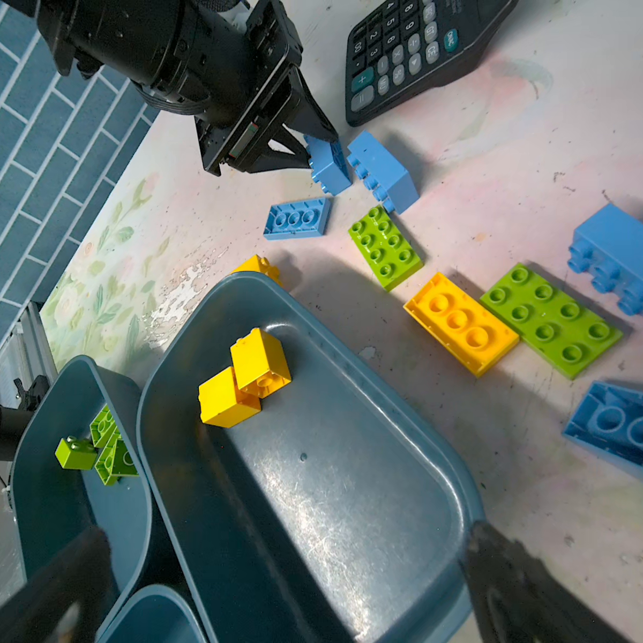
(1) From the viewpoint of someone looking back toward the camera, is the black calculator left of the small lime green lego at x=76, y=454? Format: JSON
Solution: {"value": "yes"}
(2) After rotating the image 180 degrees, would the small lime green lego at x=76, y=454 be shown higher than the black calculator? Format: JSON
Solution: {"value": "yes"}
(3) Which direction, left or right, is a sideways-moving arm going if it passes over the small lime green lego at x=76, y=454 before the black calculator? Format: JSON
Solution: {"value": "right"}
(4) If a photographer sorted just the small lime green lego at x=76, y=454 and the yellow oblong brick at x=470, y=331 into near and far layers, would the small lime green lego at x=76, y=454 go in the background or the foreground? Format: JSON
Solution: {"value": "the background"}
